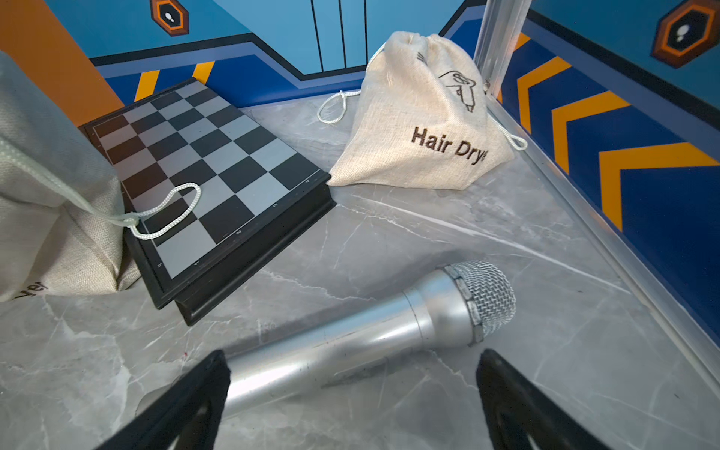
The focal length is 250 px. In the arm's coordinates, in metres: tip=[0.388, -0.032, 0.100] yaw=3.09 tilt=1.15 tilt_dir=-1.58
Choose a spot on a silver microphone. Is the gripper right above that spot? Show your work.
Silver microphone: at (351, 342)
Spot straight below the gripper: (364, 396)
Error right in the image ≈ -0.005 m
Error up in the image ≈ 0.021 m
Image right, in the arm's axes = (cos(yaw), sin(yaw)) = (cos(3.09), sin(3.09)) = (-0.999, 0.052)
Image up, in the arm's axes = (-sin(yaw), cos(yaw)) = (-0.052, -0.999)
Move = error right × image right + error up × image up = -0.005 × (-0.999, 0.052) + 0.021 × (-0.052, -0.999) = (0.004, -0.021) m
Goal = tip + move = (0.388, -0.032) + (0.004, -0.021) = (0.392, -0.053) m
Distance to move = √(0.004² + (-0.021)²) = 0.021 m
Lined up (within 0.02 m)? 0.021 ≥ 0.02, so no
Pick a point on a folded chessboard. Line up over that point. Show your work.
Folded chessboard: at (210, 155)
Spot straight below the gripper: (364, 396)
Error right in the image ≈ -0.155 m
Error up in the image ≈ 0.193 m
Image right, in the arm's axes = (cos(yaw), sin(yaw)) = (cos(3.09), sin(3.09)) = (-0.999, 0.052)
Image up, in the arm's axes = (-sin(yaw), cos(yaw)) = (-0.052, -0.999)
Move = error right × image right + error up × image up = -0.155 × (-0.999, 0.052) + 0.193 × (-0.052, -0.999) = (0.145, -0.201) m
Goal = tip + move = (0.388, -0.032) + (0.145, -0.201) = (0.533, -0.233) m
Distance to move = √(0.145² + (-0.201)²) = 0.248 m
Already lined up (within 0.02 m)? 0.248 ≥ 0.02, so no
